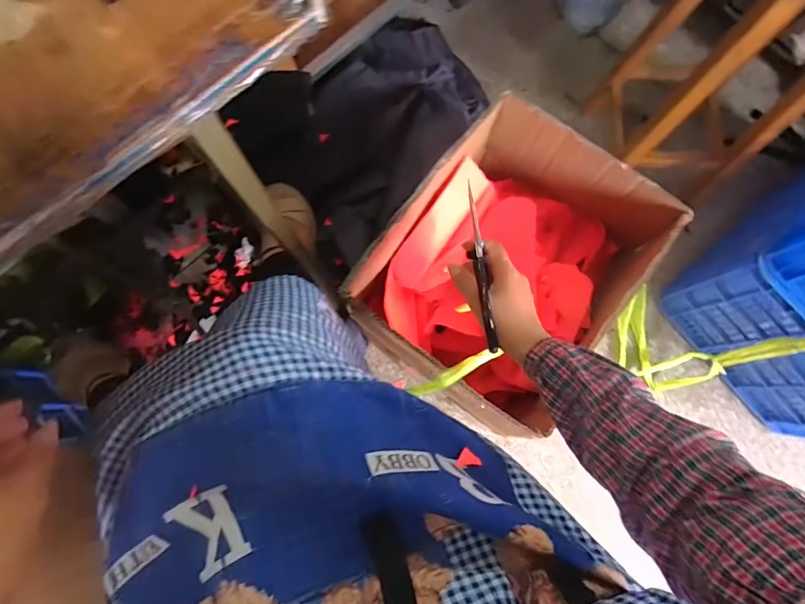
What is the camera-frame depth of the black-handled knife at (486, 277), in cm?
47.6
